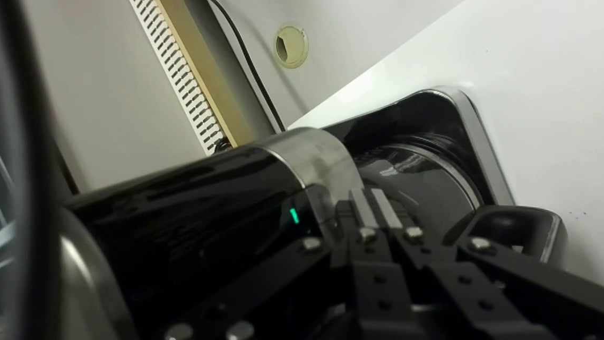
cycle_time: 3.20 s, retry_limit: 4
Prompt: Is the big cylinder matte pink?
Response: No, it's glossy black.

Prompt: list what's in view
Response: shiny black cylinder, gripper parts, dark cable, white surface, slotted strip

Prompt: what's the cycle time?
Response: 3.20 s

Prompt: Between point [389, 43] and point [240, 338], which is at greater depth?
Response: Point [389, 43]

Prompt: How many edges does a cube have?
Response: A cube has 12 edges.

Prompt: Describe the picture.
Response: A tilted close-up shows a glossy black cylindrical appliance with metallic trim next to a white surface, with dark gripper linkages in front.

